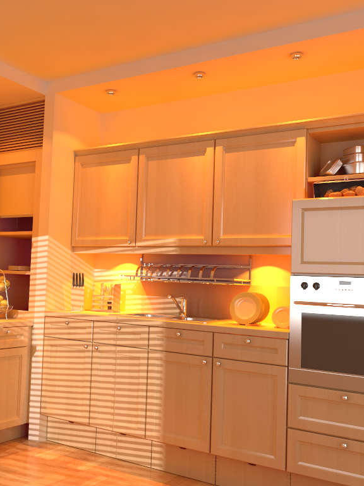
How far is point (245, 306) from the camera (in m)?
3.481
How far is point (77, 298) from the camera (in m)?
4.275
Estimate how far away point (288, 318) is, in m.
3.366
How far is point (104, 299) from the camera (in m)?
4.298
